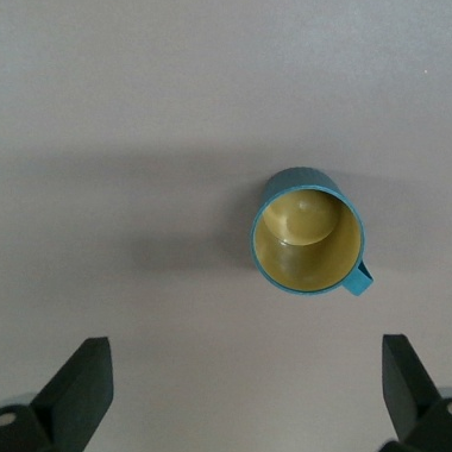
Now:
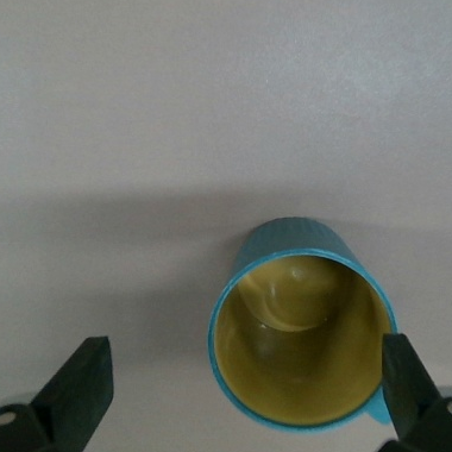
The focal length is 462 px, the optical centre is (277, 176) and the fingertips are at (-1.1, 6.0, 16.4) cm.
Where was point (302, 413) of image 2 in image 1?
[306, 285]
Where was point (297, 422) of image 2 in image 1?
[303, 289]
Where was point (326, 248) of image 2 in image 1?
[325, 186]
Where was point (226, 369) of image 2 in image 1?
[261, 260]
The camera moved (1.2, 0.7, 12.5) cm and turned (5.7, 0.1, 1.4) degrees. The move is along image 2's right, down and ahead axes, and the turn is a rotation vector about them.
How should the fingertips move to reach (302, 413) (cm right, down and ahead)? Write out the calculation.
In image 1: (306, 285)
Lens distortion: small
Corrected for the turn = (306, 285) rotated by (-5.7, -0.1, -1.4) degrees = (309, 334)
Disparity in y = 334 − 413 = -79 px
Pixels from centre = 334 − 176 = 158 px
Depth = (focal length × move down − pixels from centre × move ahead) ÷ disparity = (462 × 0.7 − 158 × 12.5) ÷ (-79) = (323.4 − 1975) ÷ (-79) = -1651.6 ÷ (-79) = 20.9 cm
Right of the camera = (x − centre x) × depth ÷ focal length = (302 − 277) × 20.9 ÷ 462 = 1.1 cm
Down from the camera = (y − centre y) × depth ÷ focal length = (413 − 176) × 20.9 ÷ 462 = 10.7 cm
Offset = (right, down, depth) − fingertips = (1.1, 10.7, 20.9) − (-1.1, 6.0, 16.4) = (2.2, 4.7, 4.5) cm
Would the fingertips close on that exact spot? no
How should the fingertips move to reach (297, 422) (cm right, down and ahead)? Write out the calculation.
In image 1: (303, 289)
Lens distortion: small
Corrected for the turn = (303, 289) rotated by (-5.7, -0.1, -1.4) degrees = (306, 338)
Disparity in y = 338 − 422 = -84 px
Pixels from centre = 338 − 176 = 162 px
Depth = (focal length × move down − pixels from centre × move ahead) ÷ disparity = (462 × 0.7 − 162 × 12.5) ÷ (-84) = (323.4 − 2025) ÷ (-84) = -1701.6 ÷ (-84) = 20.3 cm
Right of the camera = (x − centre x) × depth ÷ focal length = (297 − 277) × 20.3 ÷ 462 = 0.9 cm
Down from the camera = (y − centre y) × depth ÷ focal length = (422 − 176) × 20.3 ÷ 462 = 10.8 cm
Offset = (right, down, depth) − fingertips = (0.9, 10.8, 20.3) − (-1.1, 6.0, 16.4) = (2.0, 4.8, 3.9) cm
Would the fingertips close on that exact spot? no
